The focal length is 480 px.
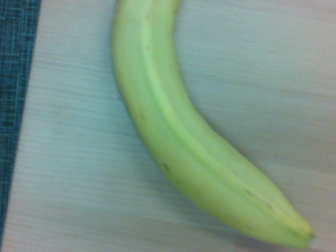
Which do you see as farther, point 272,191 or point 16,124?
point 16,124

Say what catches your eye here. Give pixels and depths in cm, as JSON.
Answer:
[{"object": "curved banana", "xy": [182, 128], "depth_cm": 24.6}]

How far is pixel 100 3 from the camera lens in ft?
0.933

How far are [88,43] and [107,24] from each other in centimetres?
1.6

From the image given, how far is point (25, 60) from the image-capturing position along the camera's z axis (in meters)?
0.725

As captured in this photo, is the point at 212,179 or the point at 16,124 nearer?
the point at 212,179

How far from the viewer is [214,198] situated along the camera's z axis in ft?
0.804

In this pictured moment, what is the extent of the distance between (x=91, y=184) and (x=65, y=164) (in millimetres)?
18

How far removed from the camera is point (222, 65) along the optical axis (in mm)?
282

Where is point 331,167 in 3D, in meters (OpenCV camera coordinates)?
(0.093, 0.024, 0.279)

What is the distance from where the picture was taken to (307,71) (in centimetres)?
28.1

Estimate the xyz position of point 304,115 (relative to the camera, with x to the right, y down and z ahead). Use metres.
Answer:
(0.079, -0.006, 0.280)

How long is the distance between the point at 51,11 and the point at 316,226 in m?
0.198

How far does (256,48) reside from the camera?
11.10 inches

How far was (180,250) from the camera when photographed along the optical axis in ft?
0.900

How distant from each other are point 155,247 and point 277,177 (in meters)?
0.080

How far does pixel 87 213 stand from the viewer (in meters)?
0.273
